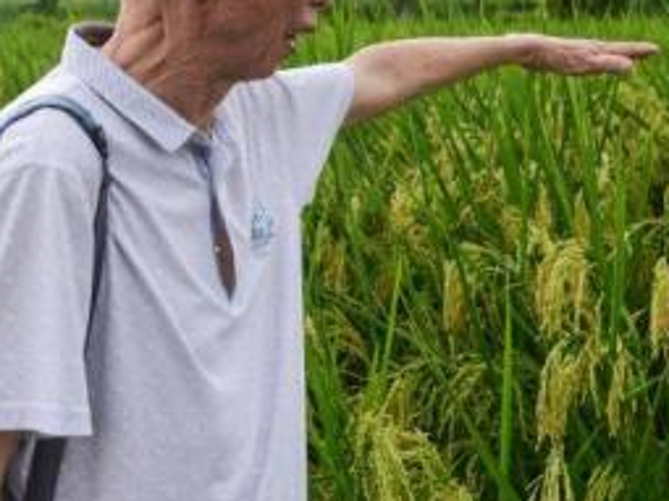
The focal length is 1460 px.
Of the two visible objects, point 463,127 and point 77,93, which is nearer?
point 77,93

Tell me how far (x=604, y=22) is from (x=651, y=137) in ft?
10.4

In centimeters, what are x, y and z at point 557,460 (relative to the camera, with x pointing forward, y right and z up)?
(230, 35, -33)

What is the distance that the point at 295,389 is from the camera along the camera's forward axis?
2.25 meters

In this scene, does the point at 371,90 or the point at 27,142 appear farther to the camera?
the point at 371,90

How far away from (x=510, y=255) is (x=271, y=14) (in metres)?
1.31

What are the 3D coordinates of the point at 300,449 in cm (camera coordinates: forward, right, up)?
(228, -5, -31)

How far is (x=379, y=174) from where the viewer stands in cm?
381

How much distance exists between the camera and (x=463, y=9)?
611cm

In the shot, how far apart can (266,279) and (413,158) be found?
1.95 metres

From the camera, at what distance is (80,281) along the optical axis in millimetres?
1840

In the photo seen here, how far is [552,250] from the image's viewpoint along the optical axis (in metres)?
2.69

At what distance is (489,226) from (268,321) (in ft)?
4.43

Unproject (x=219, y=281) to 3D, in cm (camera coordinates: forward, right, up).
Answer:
(203, -16, -4)

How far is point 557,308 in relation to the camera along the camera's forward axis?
255 centimetres

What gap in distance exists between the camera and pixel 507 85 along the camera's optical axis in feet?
13.2

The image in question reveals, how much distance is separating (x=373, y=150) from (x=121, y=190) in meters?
2.34

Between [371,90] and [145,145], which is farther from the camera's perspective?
[371,90]

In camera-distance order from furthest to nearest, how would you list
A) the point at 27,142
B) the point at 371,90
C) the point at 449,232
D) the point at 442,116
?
the point at 442,116 → the point at 449,232 → the point at 371,90 → the point at 27,142

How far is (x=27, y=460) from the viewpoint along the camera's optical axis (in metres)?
1.93

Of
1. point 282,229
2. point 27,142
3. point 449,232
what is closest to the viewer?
point 27,142

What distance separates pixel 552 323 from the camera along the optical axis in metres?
2.64

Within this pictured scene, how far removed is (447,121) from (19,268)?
2488 millimetres
